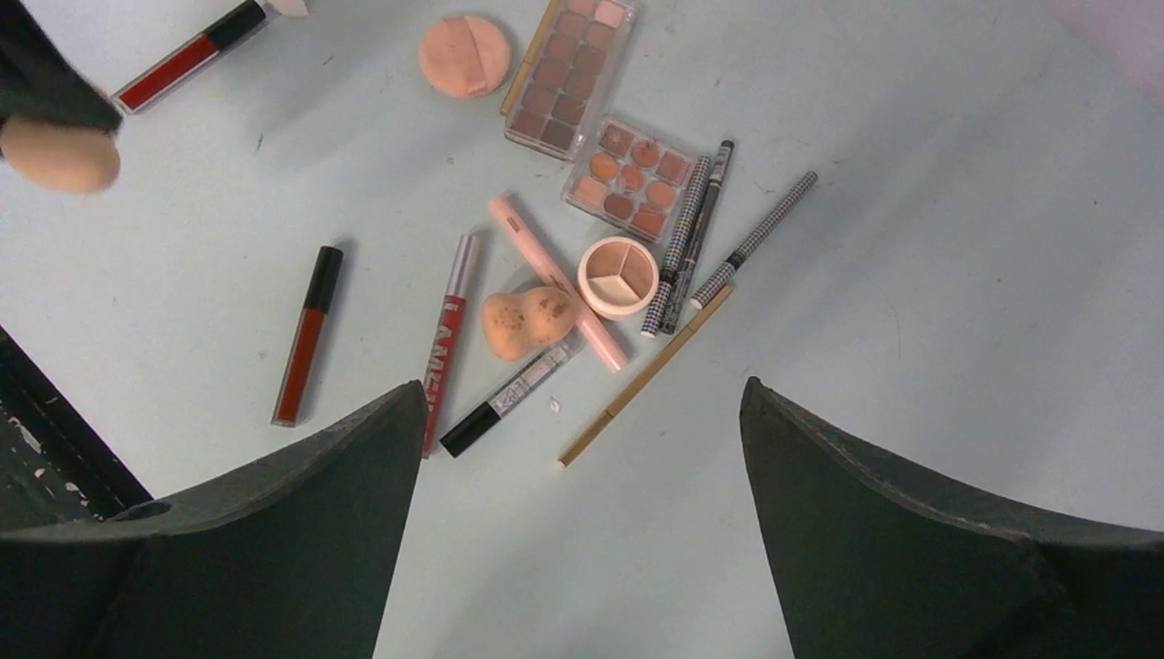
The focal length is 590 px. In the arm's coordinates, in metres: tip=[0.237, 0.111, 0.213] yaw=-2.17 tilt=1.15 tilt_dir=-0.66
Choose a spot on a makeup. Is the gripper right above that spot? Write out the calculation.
Makeup: pixel (321, 288)
Going straight down, the gripper lands at: (535, 444)
Gap right in the image ≈ -0.124 m
Gap up in the image ≈ 0.085 m
Image right, in the arm's axes = (cos(yaw), sin(yaw)) = (cos(-2.17), sin(-2.17)) = (-0.564, -0.826)
Image up, in the arm's axes = (-sin(yaw), cos(yaw)) = (0.826, -0.564)
Move = gap right × image right + gap up × image up = -0.124 × (-0.564, -0.826) + 0.085 × (0.826, -0.564) = (0.140, 0.054) m
Target = tip + move = (0.237, 0.111) + (0.140, 0.054) = (0.377, 0.165) m
Length of the move = √(0.140² + 0.054²) = 0.150 m
Lined up (within 0.02 m)? 0.150 ≥ 0.02, so no
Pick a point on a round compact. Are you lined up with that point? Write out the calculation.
Round compact: pixel (617, 268)
Going straight down, the gripper lands at: (535, 444)
Gap right in the image ≈ 0.046 m
Gap up in the image ≈ 0.104 m
Image right, in the arm's axes = (cos(yaw), sin(yaw)) = (cos(-2.17), sin(-2.17)) = (-0.564, -0.826)
Image up, in the arm's axes = (-sin(yaw), cos(yaw)) = (0.826, -0.564)
Move = gap right × image right + gap up × image up = 0.046 × (-0.564, -0.826) + 0.104 × (0.826, -0.564) = (0.060, -0.097) m
Target = tip + move = (0.237, 0.111) + (0.060, -0.097) = (0.297, 0.014) m
Length of the move = √(0.060² + (-0.097)²) = 0.114 m
Lined up (within 0.02 m)? 0.114 ≥ 0.02, so no
